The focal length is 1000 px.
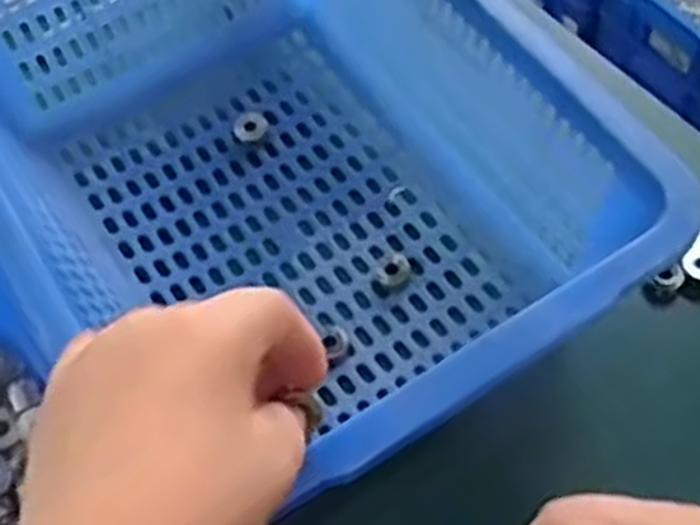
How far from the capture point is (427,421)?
0.391 metres

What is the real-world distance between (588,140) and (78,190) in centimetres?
30.0

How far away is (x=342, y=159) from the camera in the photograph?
0.601 m

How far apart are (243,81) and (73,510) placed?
16.05 inches

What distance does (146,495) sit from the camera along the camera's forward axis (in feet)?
0.879

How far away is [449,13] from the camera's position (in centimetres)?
52.6

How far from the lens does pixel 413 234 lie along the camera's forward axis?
0.565m

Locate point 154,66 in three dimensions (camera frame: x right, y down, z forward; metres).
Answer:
(-0.121, -0.121, 0.622)

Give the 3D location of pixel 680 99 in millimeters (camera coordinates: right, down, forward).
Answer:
(513, -253, 1539)

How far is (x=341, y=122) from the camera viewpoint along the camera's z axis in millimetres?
612

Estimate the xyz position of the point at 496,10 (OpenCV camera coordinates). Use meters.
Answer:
(0.073, -0.125, 0.495)

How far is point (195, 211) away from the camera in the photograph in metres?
0.591

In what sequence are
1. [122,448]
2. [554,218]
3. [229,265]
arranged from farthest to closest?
[229,265]
[554,218]
[122,448]

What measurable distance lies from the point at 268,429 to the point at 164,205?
312 mm

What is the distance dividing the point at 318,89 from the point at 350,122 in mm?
34

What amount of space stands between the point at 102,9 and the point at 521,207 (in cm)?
26.9

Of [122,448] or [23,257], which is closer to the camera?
[122,448]

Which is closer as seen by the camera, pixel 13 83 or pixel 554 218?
pixel 554 218

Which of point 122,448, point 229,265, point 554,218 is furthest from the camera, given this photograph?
point 229,265

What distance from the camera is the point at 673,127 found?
574 mm

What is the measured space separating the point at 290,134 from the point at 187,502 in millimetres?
374

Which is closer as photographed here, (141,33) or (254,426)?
(254,426)

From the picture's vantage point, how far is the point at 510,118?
1.684 feet
